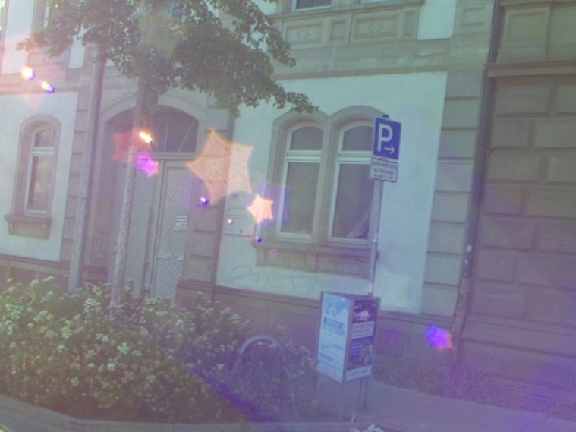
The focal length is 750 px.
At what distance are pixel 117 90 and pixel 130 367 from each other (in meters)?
9.08

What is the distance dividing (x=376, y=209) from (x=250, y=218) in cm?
248

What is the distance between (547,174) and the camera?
9722mm

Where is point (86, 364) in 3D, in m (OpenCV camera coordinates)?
(-1.92, 1.36, 7.09)

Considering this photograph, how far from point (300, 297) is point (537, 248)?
389 cm

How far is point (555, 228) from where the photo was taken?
9.52 m

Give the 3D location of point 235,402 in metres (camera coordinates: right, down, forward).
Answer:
(-0.52, 1.79, 7.37)

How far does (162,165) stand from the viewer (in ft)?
48.4

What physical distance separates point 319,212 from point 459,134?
2539 millimetres

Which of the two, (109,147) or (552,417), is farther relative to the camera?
(109,147)

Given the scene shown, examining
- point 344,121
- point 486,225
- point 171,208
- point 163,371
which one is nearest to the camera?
point 163,371

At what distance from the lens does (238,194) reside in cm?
1295

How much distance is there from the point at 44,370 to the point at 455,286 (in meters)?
5.63

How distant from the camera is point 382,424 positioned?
775cm

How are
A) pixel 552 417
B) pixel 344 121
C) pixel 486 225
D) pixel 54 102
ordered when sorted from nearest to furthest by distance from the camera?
pixel 552 417, pixel 486 225, pixel 344 121, pixel 54 102

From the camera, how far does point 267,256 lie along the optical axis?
40.7 ft

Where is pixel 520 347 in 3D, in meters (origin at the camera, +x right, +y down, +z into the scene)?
(3.03, 1.64, 9.55)

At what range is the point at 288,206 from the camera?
1243 centimetres

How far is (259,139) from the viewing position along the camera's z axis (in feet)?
42.1

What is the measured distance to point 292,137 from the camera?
1267cm

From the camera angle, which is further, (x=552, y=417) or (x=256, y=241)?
(x=256, y=241)

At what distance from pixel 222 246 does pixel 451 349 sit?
15.2 ft

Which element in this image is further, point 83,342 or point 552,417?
point 552,417
